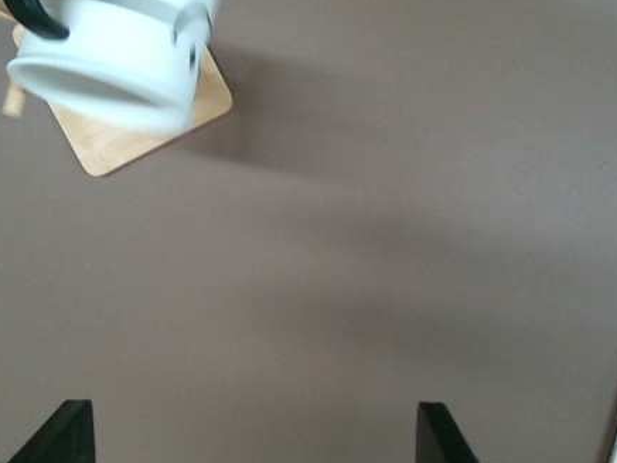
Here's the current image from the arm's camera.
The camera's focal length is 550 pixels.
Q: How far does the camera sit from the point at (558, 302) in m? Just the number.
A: 0.60
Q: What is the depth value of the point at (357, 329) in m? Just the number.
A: 0.58
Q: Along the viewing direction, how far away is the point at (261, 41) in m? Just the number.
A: 0.54
